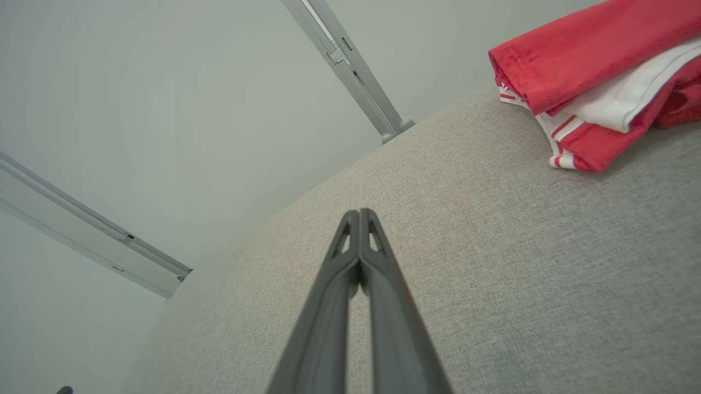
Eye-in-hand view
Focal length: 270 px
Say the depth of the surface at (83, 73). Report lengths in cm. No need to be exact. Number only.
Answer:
56
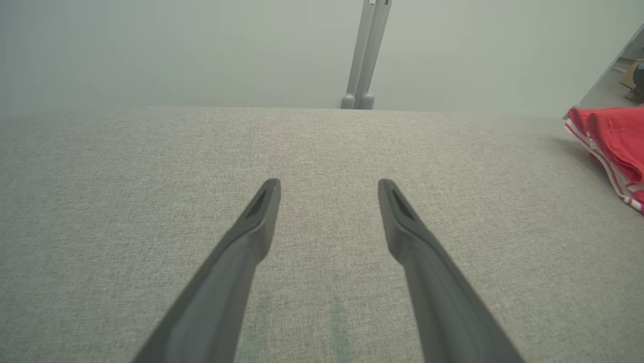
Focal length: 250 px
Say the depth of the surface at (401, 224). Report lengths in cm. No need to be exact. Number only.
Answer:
9
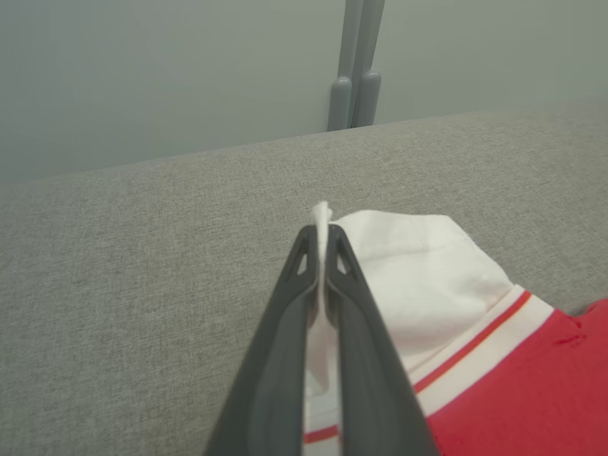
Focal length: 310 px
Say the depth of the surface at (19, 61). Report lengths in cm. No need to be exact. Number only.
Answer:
36
